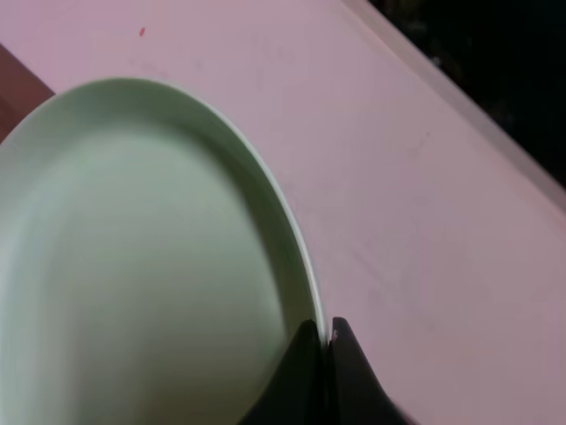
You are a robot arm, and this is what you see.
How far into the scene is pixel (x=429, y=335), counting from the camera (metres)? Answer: Looks like 0.485 metres.
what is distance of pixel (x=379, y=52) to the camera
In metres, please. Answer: That's 0.497 metres.
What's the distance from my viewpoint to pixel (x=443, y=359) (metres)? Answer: That's 0.482 metres.
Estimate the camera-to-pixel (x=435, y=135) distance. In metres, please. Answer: It's 0.489 metres away.
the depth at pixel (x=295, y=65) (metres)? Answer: I'd estimate 0.499 metres.
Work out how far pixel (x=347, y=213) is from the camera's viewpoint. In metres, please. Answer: That's 0.497 metres.
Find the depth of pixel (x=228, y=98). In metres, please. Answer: That's 0.508 metres.
